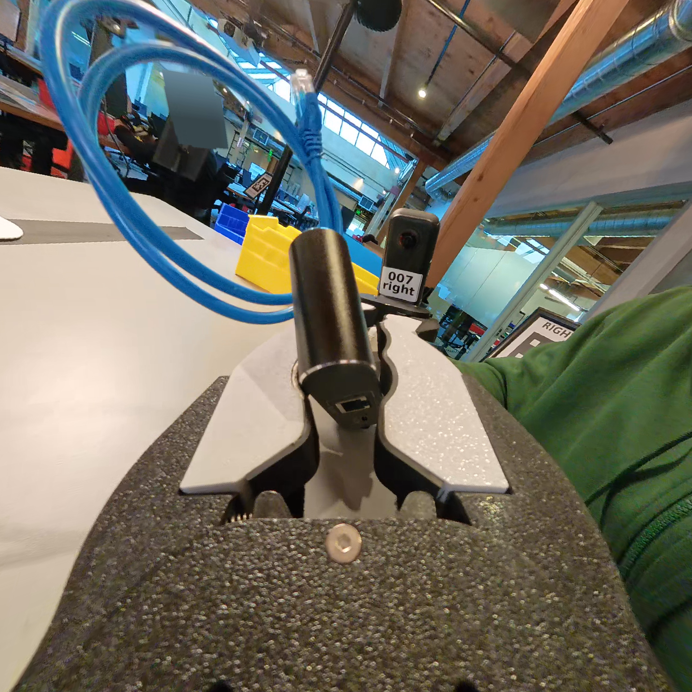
camera depth of the grey table seen at (x=93, y=337) (centimetres): 22.3
camera depth of the surface at (x=318, y=194) (centimetres): 11.5
camera depth of the black oblong switch seen at (x=329, y=307) (centimetres): 8.6
camera depth of the yellow bin seen at (x=262, y=254) (centimetres): 49.6
